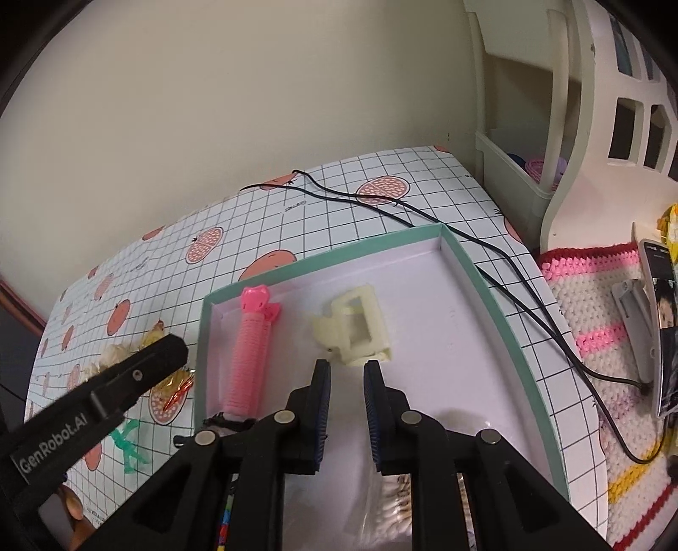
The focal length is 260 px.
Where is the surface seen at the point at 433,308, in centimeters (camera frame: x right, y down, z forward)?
(7.2, 0.7, 19.9)

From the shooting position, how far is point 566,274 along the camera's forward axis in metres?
0.184

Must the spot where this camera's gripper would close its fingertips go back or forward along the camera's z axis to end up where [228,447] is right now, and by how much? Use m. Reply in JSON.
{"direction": "back", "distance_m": 0.062}

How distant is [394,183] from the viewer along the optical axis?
30.8 cm

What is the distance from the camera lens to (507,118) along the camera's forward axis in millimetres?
323

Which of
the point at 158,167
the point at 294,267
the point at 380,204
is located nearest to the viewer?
the point at 294,267

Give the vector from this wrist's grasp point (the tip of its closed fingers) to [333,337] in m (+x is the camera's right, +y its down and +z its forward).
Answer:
(-0.008, -0.011, 0.044)

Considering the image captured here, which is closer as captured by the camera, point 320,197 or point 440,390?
point 440,390

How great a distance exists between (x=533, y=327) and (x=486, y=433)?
0.485 feet

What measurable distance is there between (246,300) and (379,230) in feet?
0.490

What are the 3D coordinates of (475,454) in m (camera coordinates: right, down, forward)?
(0.041, 0.048, 0.062)

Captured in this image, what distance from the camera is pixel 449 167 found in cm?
31.0

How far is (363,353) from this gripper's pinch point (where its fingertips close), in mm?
35

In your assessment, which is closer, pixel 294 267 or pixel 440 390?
pixel 440 390

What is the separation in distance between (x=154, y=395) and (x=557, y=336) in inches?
14.99

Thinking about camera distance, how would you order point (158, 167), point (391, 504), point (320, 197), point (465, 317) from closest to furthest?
1. point (391, 504)
2. point (465, 317)
3. point (320, 197)
4. point (158, 167)

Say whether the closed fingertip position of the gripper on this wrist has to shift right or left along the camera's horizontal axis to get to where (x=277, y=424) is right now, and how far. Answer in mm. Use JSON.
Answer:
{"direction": "left", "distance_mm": 22}

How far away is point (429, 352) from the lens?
7.08 inches

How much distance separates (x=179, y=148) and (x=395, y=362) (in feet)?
1.613

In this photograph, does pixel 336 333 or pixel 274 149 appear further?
pixel 274 149

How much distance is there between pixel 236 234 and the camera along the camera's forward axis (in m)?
0.325

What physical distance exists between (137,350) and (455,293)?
1.198ft

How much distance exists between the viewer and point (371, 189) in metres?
0.311

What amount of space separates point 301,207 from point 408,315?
0.681 ft

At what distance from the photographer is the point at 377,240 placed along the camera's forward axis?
0.709ft

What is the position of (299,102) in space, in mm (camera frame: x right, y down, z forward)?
(-70, -312, 324)

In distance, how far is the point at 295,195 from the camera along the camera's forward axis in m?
0.344
